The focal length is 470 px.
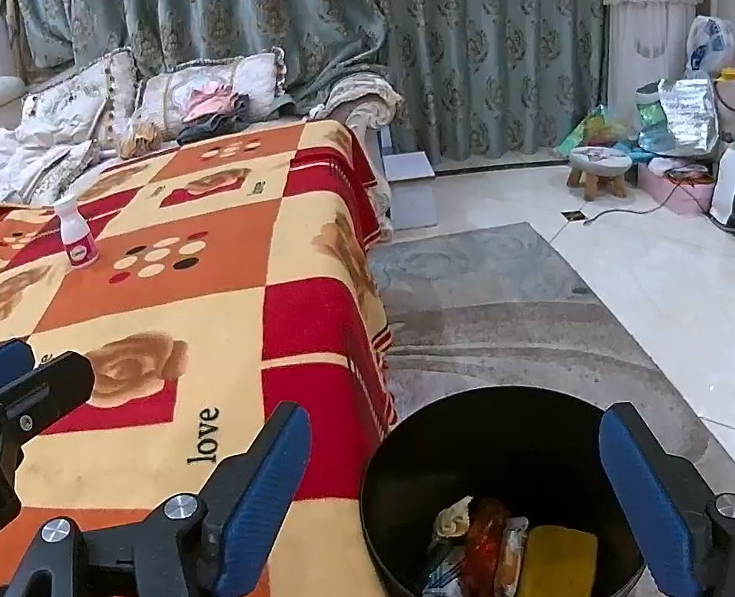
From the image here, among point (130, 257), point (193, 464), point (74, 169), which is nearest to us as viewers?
point (193, 464)

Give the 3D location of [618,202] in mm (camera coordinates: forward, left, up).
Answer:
(1615, -956, 373)

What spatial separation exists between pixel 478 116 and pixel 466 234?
0.854 meters

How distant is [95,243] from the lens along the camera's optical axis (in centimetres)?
67.8

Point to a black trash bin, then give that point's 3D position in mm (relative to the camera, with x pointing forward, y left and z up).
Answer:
(498, 519), at (377, -109, -197)

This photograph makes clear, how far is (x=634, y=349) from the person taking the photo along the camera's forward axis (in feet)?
3.179

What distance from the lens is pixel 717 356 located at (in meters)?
0.893

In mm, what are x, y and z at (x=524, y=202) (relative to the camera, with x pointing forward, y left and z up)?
(1709, -590, 367)

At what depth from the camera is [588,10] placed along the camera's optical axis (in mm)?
1789

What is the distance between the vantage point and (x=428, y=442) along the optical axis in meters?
0.346

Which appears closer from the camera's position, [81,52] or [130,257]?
[130,257]

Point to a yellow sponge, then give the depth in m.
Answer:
[555, 576], 0.311 m

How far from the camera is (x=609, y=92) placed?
6.290ft

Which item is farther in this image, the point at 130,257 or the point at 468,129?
the point at 468,129

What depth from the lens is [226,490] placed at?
0.294 ft

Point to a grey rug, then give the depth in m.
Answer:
(482, 296), 1.235 m

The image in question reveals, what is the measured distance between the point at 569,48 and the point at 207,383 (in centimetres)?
223.9

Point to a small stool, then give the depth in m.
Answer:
(597, 173), 1.615 m

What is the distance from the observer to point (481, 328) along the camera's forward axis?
1.125 meters

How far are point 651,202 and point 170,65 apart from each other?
6.726ft

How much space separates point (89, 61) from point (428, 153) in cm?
169.9
